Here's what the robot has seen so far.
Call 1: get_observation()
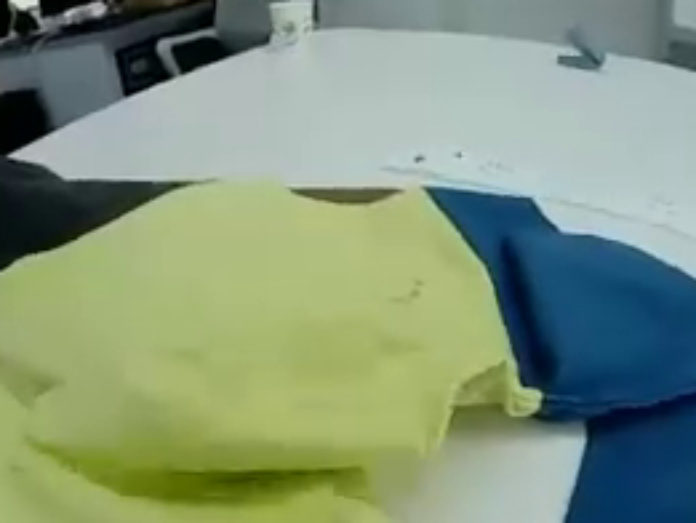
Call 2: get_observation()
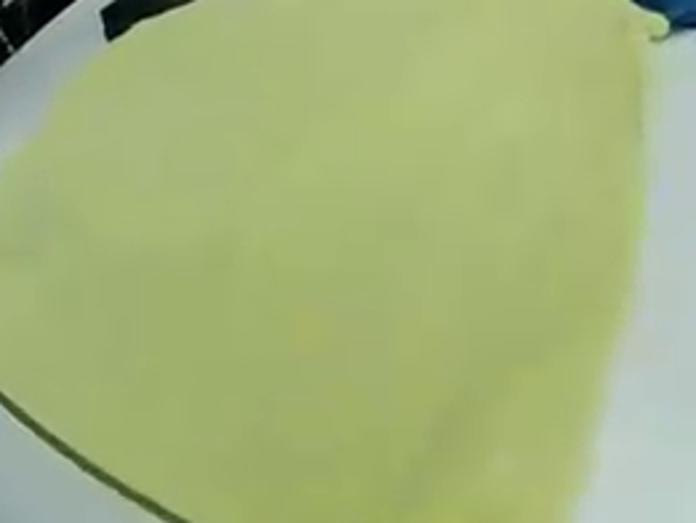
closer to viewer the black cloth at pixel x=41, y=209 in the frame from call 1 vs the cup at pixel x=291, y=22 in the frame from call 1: black cloth
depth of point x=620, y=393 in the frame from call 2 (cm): 13.1
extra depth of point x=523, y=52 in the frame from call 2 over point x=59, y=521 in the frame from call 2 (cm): 7.6
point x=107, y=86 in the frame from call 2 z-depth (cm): 34.7
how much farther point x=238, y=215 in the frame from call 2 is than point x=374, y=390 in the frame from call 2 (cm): 6.4
